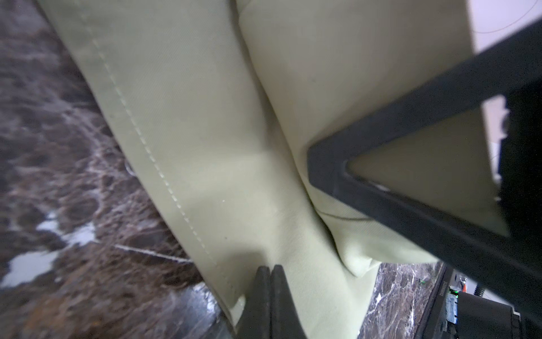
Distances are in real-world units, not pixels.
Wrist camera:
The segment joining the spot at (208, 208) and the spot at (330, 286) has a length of 9.5cm.
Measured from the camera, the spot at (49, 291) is 5.6cm away.
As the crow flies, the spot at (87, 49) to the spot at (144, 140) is 3.1cm.
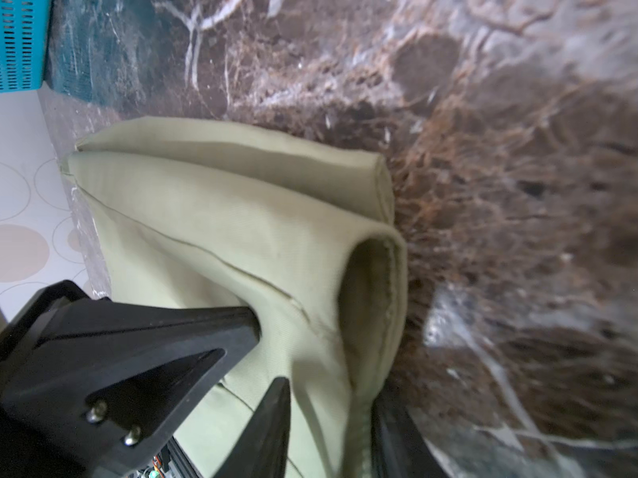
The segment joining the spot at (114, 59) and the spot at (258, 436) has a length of 25.4cm.
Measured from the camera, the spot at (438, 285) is 7.3cm away.
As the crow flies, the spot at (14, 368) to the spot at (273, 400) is 9.7cm.
